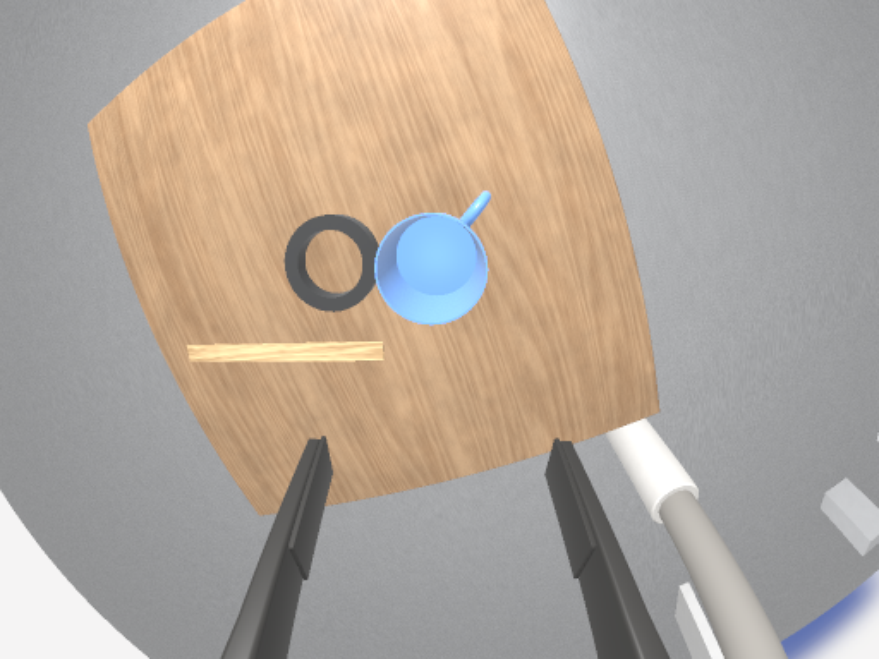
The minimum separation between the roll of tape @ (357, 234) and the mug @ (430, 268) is 1.4 cm.
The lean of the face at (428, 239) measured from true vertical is 90°.
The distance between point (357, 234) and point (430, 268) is 8.8 cm.
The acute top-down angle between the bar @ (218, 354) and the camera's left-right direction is 2°.
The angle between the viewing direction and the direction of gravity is 18°.
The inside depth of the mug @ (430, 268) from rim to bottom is 9.4 cm.
